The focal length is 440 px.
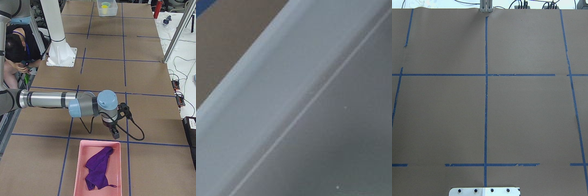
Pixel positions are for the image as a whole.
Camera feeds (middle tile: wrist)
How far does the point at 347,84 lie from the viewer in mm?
293

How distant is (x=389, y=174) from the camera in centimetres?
27.9

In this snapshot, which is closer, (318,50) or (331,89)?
(318,50)

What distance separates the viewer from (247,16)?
31.7cm

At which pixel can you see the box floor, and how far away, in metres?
[292,154], 0.293 metres

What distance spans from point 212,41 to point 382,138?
138 mm

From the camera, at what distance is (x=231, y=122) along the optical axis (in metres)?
0.237

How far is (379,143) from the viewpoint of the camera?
0.283 m

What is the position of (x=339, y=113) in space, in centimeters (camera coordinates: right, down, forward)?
(3.0, 1.0, 29.1)

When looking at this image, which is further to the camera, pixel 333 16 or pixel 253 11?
pixel 253 11

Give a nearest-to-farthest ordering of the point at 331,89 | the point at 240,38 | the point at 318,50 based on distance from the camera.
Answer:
the point at 318,50 < the point at 331,89 < the point at 240,38

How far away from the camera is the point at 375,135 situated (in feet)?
0.933

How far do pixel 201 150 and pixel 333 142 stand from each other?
95 millimetres

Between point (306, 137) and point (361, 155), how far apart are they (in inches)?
1.46

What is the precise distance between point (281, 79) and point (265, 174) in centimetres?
7.3

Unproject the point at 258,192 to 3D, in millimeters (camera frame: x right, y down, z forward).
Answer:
(-24, 63, 293)

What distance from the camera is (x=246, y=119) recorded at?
25.5 centimetres

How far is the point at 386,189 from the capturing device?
0.277 metres
